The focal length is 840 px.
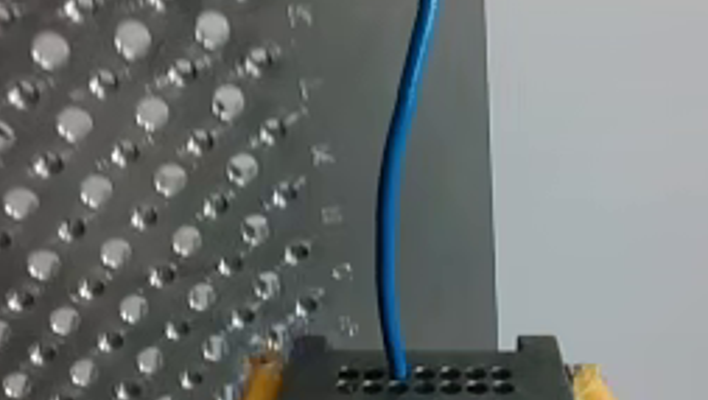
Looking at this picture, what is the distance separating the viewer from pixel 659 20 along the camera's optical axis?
0.78 metres

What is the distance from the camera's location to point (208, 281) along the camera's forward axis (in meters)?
0.26

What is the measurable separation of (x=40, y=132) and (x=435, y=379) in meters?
0.15

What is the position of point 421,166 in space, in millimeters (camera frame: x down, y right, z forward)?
(-10, 20, 249)

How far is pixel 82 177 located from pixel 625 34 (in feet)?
2.12

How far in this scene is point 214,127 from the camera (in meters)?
0.24

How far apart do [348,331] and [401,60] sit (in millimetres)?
90

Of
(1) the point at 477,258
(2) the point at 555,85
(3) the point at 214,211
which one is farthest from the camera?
(2) the point at 555,85

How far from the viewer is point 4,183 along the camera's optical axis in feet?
0.77

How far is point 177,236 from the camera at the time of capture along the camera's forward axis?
0.814ft

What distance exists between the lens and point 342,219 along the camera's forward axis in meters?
0.25

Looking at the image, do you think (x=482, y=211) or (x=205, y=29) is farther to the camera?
(x=482, y=211)

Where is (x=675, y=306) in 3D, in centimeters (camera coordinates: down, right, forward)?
(12.3, 37.6, 95.7)

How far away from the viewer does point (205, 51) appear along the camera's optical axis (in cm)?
22.7

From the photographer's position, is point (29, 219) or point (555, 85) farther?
point (555, 85)

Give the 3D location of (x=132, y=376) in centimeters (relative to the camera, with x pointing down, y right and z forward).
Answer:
(5.6, -7.0, 26.7)

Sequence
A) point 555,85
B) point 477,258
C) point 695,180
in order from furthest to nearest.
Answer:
1. point 695,180
2. point 555,85
3. point 477,258

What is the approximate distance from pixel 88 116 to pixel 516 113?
0.61 meters

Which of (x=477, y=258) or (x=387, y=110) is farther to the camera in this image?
(x=477, y=258)

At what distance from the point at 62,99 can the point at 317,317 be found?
98mm

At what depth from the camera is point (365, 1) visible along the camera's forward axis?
0.23 metres

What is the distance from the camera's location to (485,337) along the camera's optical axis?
0.918 feet

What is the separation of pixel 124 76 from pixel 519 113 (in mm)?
610
